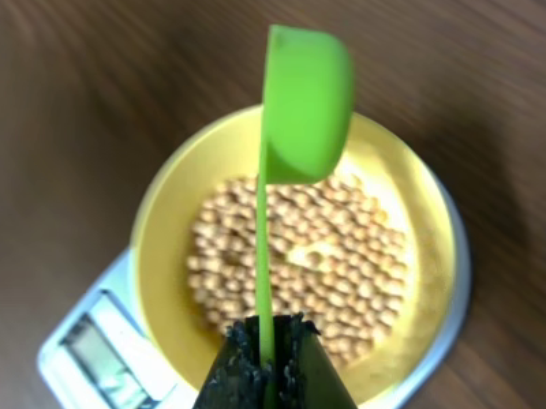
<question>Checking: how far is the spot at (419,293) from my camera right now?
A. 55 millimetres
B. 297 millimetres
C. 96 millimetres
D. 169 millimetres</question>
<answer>D</answer>
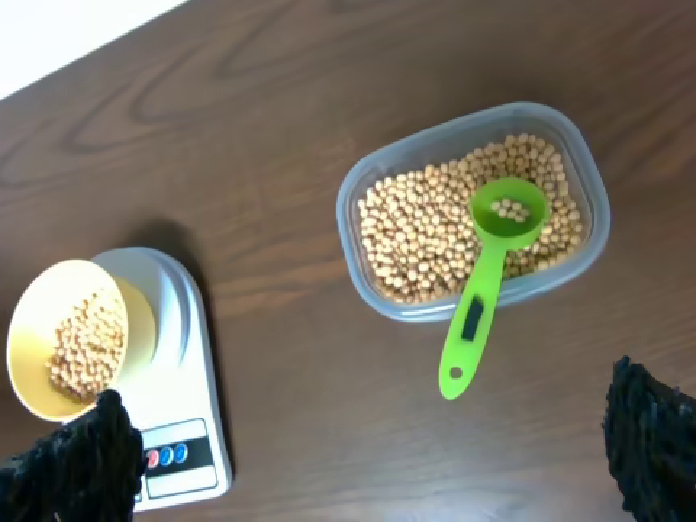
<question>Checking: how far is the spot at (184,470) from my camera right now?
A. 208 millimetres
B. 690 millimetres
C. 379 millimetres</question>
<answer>C</answer>
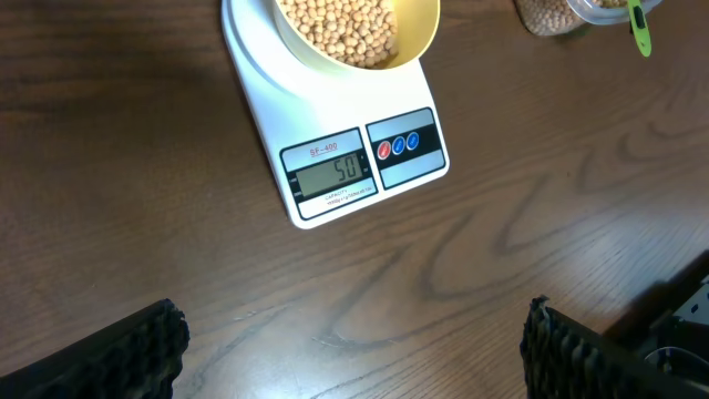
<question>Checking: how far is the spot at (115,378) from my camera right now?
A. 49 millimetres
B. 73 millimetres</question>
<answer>B</answer>
